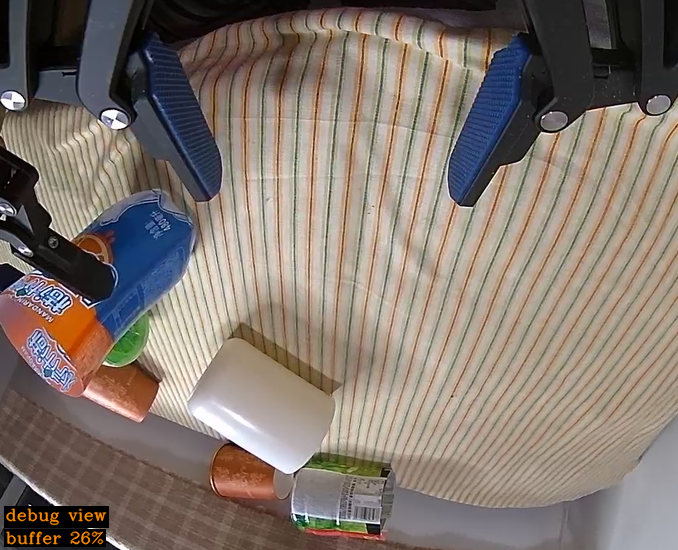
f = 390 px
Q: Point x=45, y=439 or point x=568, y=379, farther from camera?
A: It's point x=45, y=439.
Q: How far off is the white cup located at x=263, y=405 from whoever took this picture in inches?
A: Looks like 9.8 inches.
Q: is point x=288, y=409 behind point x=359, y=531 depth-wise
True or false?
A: False
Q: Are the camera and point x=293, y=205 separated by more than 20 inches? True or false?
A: False
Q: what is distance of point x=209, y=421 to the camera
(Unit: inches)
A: Roughly 9.8 inches from the viewpoint.
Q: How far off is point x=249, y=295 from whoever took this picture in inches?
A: Roughly 10.2 inches.
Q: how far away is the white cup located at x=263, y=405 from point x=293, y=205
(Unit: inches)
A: Somewhere around 5.3 inches.
